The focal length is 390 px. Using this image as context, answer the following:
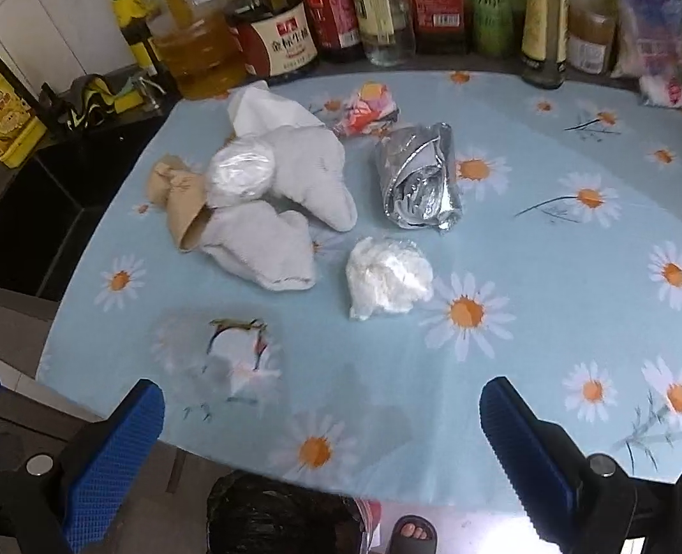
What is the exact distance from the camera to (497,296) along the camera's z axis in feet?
0.84

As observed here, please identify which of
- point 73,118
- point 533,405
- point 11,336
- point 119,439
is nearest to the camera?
point 119,439

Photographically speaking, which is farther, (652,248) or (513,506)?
(652,248)

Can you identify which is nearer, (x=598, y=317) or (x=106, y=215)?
(x=598, y=317)

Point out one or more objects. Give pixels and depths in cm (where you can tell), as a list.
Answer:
- clear bag (228, 357)
- faucet (18, 84): 46.3 cm

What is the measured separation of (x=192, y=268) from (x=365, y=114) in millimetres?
204

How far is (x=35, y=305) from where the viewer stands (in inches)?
13.69

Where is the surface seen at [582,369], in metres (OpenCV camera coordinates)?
(0.158, 0.060, 0.215)

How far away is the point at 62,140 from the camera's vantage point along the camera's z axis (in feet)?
1.84

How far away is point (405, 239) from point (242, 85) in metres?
0.34

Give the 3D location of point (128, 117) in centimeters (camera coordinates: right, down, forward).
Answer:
(-33.2, -25.3, 51.5)

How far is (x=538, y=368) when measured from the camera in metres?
0.22

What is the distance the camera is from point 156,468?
1063 mm

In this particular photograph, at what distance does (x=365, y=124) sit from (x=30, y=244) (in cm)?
70.1

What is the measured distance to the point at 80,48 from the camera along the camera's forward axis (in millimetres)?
521

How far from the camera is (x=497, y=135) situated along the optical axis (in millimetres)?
333

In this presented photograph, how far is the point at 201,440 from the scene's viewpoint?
0.794 feet

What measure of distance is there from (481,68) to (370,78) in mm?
136
